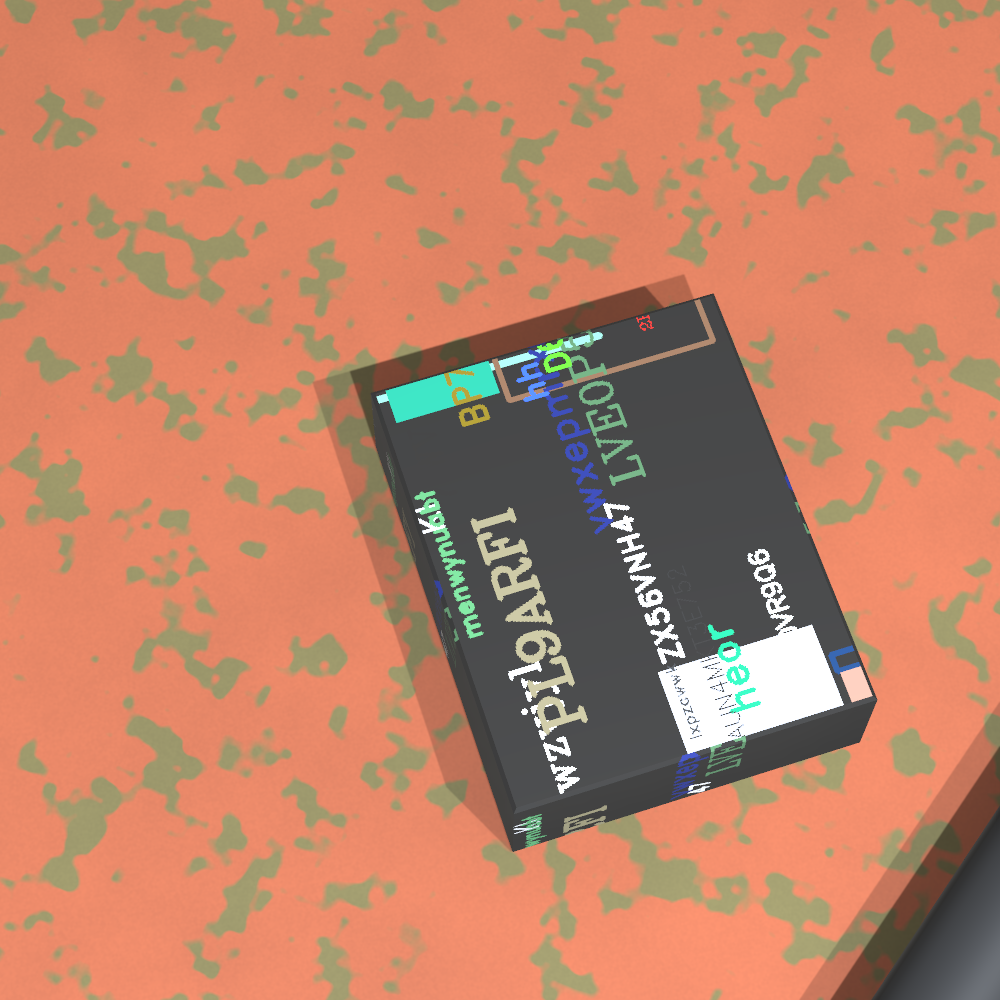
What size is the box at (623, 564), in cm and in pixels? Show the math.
Physical span ≈ 9.4 cm
Opposite edges: (548, 341), (700, 792)
Apparent span = √((700 − 548)² + (792 − 341)²) = 476 px
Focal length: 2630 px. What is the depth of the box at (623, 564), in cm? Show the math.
Distance from the camera = focal length × physical span / apparent span = 2630 × 9.4 / 476 = 51.9 cm
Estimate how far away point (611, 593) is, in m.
0.503
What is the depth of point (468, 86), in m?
0.579
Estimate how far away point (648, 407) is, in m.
0.518
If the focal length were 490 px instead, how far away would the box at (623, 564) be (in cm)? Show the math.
Distance from the camera = focal length × physical span / apparent span = 490 × 9.4 / 476 = 9.7 cm
